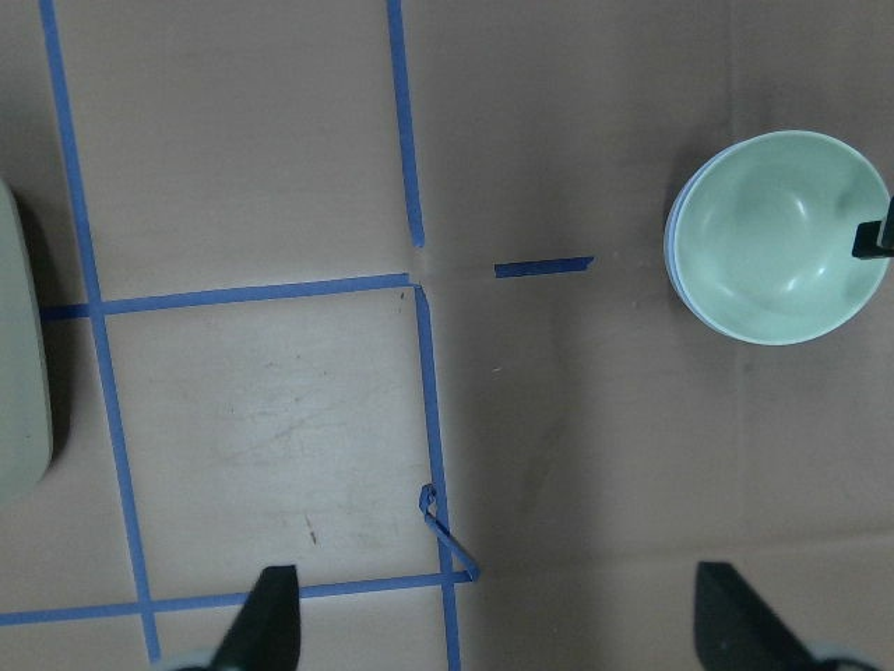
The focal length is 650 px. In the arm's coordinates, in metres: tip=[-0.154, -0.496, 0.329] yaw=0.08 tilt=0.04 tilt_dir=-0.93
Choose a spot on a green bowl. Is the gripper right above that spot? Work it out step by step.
Green bowl: pixel (761, 222)
Going straight down, the gripper lands at: (457, 351)
Gap right in the picture ≈ 0.222 m
Gap up in the picture ≈ 0.094 m
Picture right, in the arm's axes = (cos(yaw), sin(yaw)) = (cos(0.08), sin(0.08)) = (0.997, 0.080)
Picture up, in the arm's axes = (-sin(yaw), cos(yaw)) = (-0.080, 0.997)
Move = gap right × picture right + gap up × picture up = 0.222 × (0.997, 0.080) + 0.094 × (-0.080, 0.997) = (0.214, 0.111) m
Target = tip + move = (-0.154, -0.496) + (0.214, 0.111) = (0.060, -0.385) m
Length of the move = √(0.214² + 0.111²) = 0.241 m
Lined up (within 0.02 m)? 0.241 ≥ 0.02, so no
